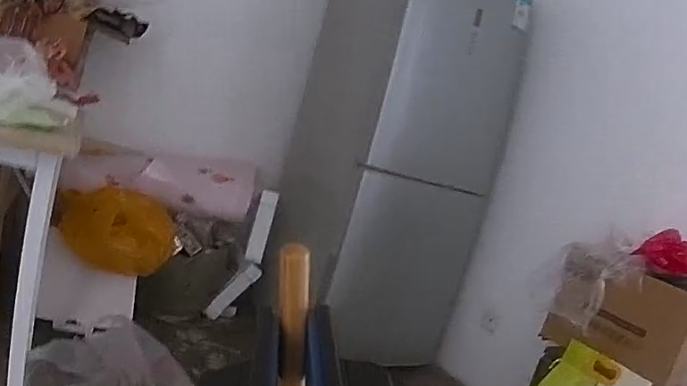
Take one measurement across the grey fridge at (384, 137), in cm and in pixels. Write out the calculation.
Actual size ~ 81.1 cm
Endpoints: (296, 113), (499, 169)
Apparent size = sqrt((499 - 296)**2 + (169 - 113)**2) = 211 px
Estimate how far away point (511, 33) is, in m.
1.840
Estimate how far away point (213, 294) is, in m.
2.027
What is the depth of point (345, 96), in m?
1.928
